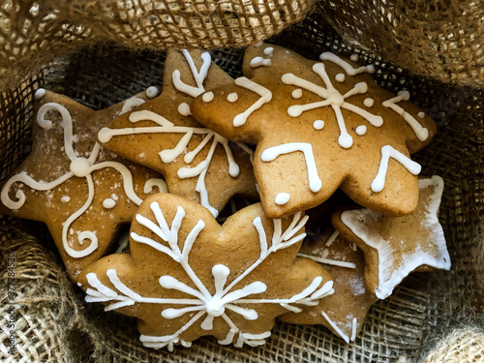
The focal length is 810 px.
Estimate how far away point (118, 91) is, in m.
0.32
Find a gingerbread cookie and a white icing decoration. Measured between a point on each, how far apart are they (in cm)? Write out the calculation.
Gingerbread cookie: pixel (207, 273), depth ≈ 27.5 cm
White icing decoration: pixel (199, 289), depth ≈ 27.7 cm
Gap in the image plane ≈ 0.6 cm
Depth gap = 27.7 − 27.5 = 0.2 cm
Distance = √(gap in the image plane² + depth gap²) = √(0.6² + 0.2²) = 0.6 cm
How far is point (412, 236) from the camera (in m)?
0.29
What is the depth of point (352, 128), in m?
0.27
